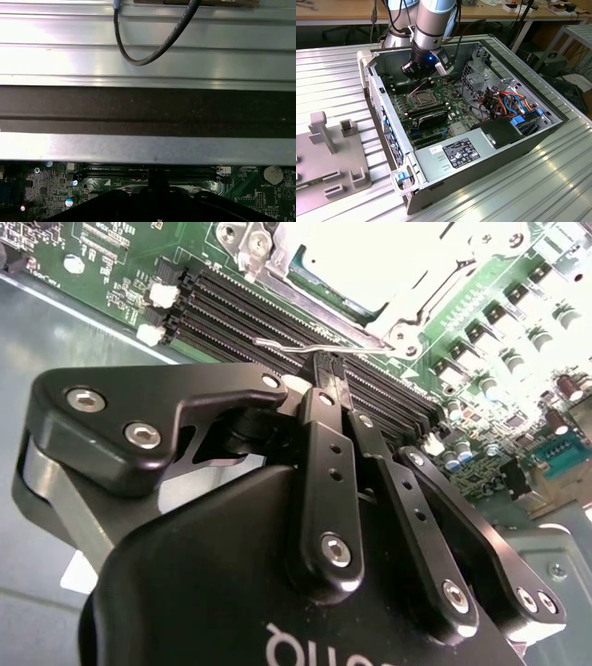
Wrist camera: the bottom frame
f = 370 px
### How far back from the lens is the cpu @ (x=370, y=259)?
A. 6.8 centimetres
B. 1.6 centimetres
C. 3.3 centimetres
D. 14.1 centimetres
D.

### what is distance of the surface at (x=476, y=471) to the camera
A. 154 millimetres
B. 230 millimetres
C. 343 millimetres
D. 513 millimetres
B.

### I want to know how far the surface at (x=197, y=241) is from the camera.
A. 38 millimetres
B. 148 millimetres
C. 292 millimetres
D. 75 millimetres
B.

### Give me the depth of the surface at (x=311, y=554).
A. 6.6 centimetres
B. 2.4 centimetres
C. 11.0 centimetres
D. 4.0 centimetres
A.

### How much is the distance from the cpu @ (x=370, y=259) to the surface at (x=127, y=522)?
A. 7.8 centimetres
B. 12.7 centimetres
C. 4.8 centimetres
B.

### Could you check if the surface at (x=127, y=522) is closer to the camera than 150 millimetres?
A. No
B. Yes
B.

